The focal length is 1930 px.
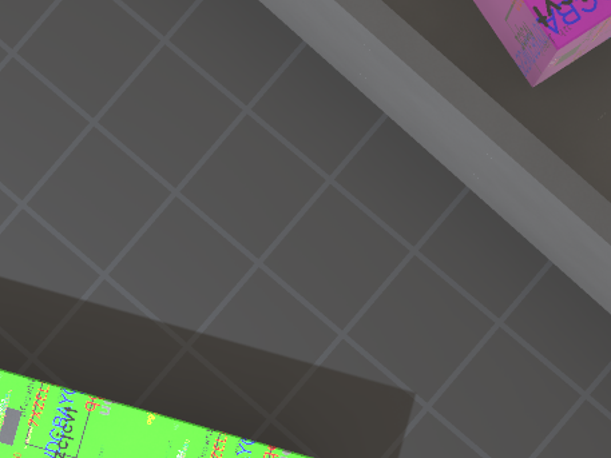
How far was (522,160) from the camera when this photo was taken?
2.012ft

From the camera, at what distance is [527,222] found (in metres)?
0.696

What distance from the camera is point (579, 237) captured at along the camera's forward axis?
64.0cm

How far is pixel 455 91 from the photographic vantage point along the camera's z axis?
615 millimetres

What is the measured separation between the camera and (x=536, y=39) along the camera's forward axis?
26.58 inches

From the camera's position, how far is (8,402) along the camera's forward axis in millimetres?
700

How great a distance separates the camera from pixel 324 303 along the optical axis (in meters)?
0.730

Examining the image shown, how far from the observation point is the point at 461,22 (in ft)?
2.415

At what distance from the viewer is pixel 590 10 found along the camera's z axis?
0.657 meters
